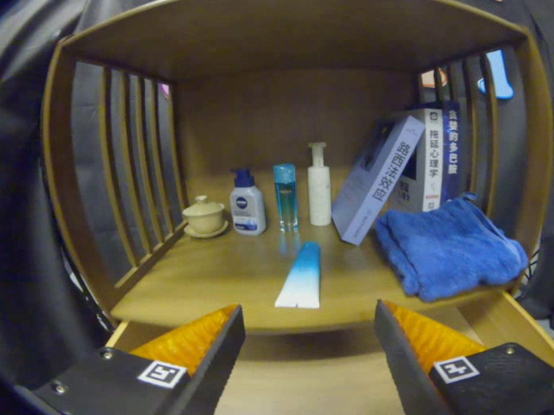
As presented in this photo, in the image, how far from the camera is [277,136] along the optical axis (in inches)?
20.65

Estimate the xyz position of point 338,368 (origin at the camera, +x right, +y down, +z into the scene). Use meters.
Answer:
(0.072, 0.245, 0.275)

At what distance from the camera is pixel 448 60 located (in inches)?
12.25

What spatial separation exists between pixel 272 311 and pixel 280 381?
0.126 meters

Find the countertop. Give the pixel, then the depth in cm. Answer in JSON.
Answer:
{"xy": [226, 279], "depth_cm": 34.6}

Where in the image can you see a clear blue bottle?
[286, 197]

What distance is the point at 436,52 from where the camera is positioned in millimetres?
299

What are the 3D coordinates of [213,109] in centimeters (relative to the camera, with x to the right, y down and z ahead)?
(-14.1, -23.7, 50.9)

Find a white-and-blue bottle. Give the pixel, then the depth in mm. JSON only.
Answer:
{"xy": [247, 205], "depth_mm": 476}

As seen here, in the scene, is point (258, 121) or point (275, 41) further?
point (258, 121)

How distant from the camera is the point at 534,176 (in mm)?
185

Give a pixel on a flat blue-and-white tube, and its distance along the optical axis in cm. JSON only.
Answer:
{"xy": [300, 276], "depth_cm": 31.9}

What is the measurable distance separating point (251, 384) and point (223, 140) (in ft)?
1.664

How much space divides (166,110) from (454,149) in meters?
0.558

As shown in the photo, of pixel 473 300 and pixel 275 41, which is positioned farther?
pixel 275 41

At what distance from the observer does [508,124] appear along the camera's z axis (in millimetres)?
503

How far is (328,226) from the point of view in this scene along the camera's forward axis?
1.655ft

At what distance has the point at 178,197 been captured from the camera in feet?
1.770

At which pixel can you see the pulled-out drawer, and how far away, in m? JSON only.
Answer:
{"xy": [305, 389], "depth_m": 0.248}

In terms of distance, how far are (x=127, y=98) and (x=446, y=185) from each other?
1.754 ft

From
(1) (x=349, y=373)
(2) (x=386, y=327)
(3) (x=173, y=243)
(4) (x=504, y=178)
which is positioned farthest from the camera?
(4) (x=504, y=178)

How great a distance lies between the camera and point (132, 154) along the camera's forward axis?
350mm

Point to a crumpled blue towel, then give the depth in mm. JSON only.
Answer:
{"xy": [444, 246], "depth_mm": 252}
